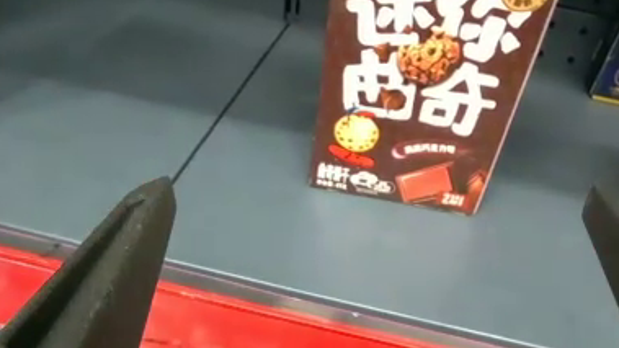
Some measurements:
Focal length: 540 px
What's the depth to pixel column 409, row 2 in mm? No need to be exact. Tell me briefly. Answer: It's roughly 220 mm from the lens.
depth from camera for the brown biscuit box at column 433, row 59
Report lengths in mm. No need to be exact. Tell me briefly. Answer: I'd estimate 232 mm.
Tell me how far into the scene pixel column 245, row 245 sits, measured from the camera. Report lengths in mm. No need to be exact. Tell me briefly. Answer: It's about 247 mm away.
Estimate how far from the lens pixel column 123, row 10 is. Report lengths in mm. No need to be exact. Tell me briefly. Answer: Roughly 444 mm from the viewpoint.
Estimate how far from the lens pixel column 195, row 71 is. Report lengths in mm. No need to be exact. Tell me briefly. Answer: Pixel column 195, row 71 sits about 376 mm away.
Looking at this photo, what's the depth of pixel column 356, row 111 in mm? No need to be exact. Tell me briefly. Answer: Approximately 251 mm.
What distance is there between the brown biscuit box at column 433, row 59 and pixel column 449, row 169 in mm? No need to be exact. Tell me briefly. Answer: approx 59 mm
What's the distance between pixel column 54, row 69 and pixel column 409, row 2 in mm? No need to be exact. Tell me briefly. Answer: Straight line: 249 mm.
